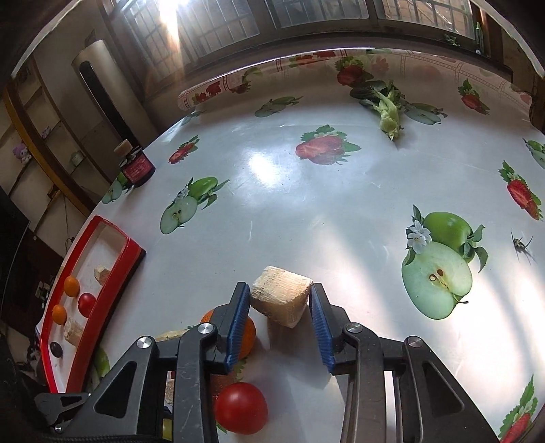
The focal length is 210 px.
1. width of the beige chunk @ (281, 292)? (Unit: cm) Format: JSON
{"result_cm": 3.4}
